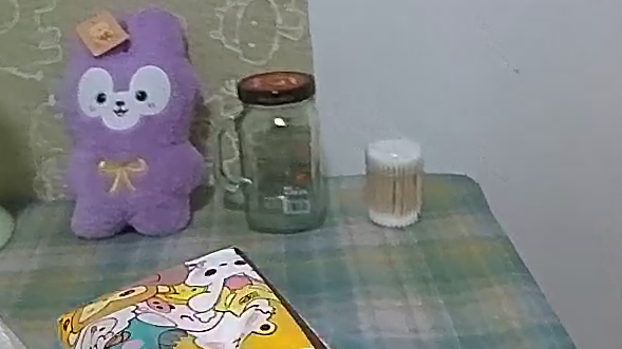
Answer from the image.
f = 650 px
| the purple plush toy end-to-end length | 22 cm |
| object width the purple plush toy | 12 cm |
| estimated depth of the purple plush toy | 60 cm |
